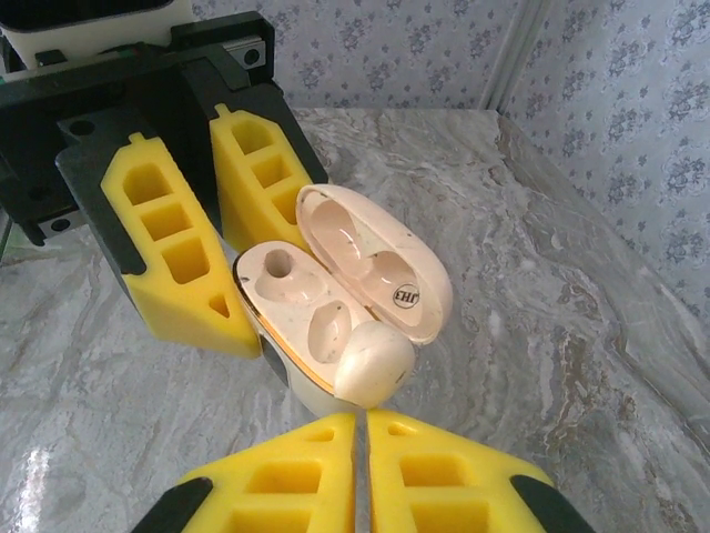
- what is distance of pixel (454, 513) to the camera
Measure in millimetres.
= 59
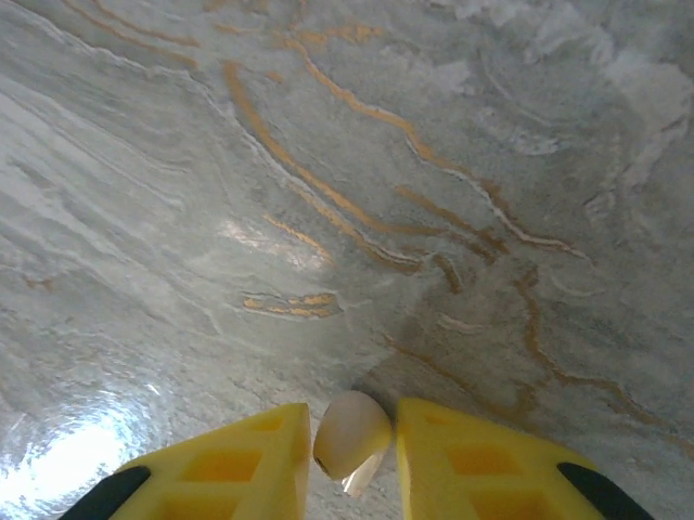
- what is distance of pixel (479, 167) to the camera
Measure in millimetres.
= 71
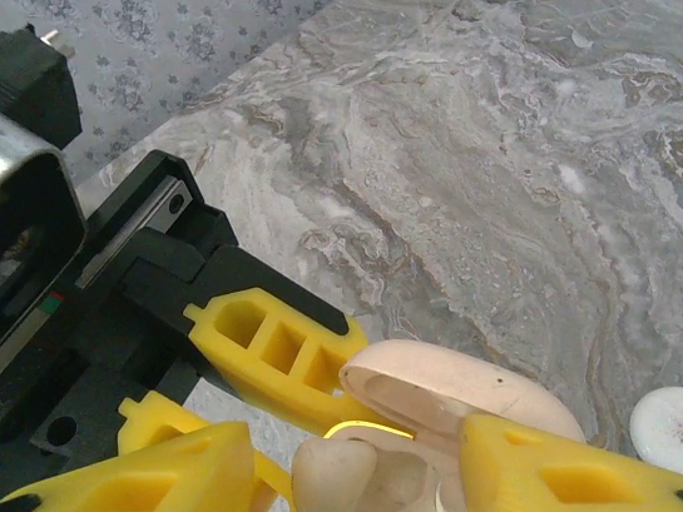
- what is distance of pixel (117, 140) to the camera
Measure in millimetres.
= 625
